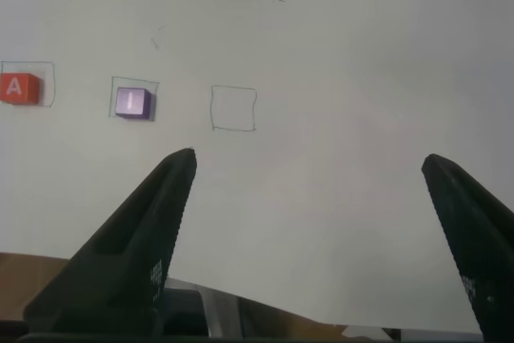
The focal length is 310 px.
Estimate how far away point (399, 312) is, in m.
0.33
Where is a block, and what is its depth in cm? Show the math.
Location: (19, 84)
Edges: (19, 72), (19, 104)
Size in the image = 104 − 72 = 32 px
Actual size ≈ 3.3 cm
Distance = focal length × actual size / size in the image = 310 × 3.3 / 32 = 32.0 cm
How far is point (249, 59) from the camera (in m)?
0.34
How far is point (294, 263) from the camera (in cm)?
33.0
